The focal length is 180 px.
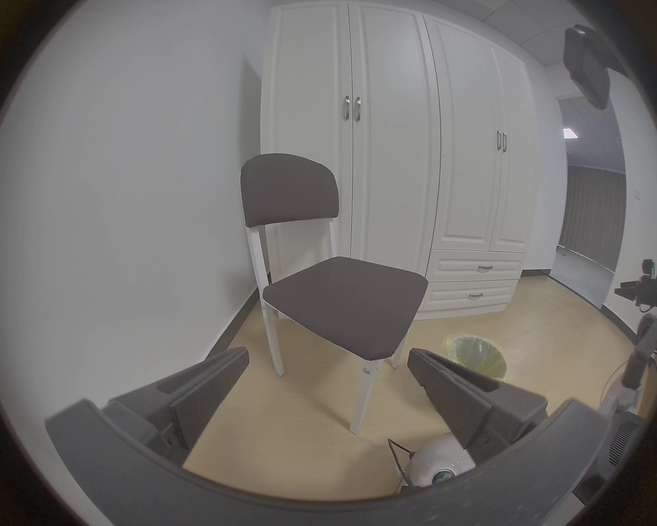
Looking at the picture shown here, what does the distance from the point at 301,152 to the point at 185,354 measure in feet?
2.994

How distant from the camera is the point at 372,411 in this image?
505mm

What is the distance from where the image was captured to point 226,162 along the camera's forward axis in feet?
2.409

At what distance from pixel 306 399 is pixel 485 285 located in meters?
1.144

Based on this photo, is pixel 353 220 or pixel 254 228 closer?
pixel 254 228

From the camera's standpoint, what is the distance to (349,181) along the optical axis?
705 mm

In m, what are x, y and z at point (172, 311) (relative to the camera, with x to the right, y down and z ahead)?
(-0.522, 0.160, 0.465)

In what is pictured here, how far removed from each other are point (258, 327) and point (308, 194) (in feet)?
2.534

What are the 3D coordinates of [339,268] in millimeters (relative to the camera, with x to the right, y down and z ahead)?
(38, 18, 591)

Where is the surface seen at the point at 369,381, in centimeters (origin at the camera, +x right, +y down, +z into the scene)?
(8.3, 24.0, 31.5)

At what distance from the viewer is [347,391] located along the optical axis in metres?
0.590

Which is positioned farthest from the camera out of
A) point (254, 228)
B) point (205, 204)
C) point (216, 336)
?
point (216, 336)

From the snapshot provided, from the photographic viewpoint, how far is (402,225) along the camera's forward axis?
0.765m

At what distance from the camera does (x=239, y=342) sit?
811 mm

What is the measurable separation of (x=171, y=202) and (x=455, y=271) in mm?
1297

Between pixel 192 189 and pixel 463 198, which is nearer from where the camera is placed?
pixel 192 189

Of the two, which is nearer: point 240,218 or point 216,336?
point 216,336

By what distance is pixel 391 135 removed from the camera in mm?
623

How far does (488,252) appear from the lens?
785mm

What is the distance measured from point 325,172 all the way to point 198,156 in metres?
0.514

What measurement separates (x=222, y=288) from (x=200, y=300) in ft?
0.533

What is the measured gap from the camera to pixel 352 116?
1.963 feet

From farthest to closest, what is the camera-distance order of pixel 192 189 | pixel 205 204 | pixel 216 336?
pixel 216 336 → pixel 205 204 → pixel 192 189
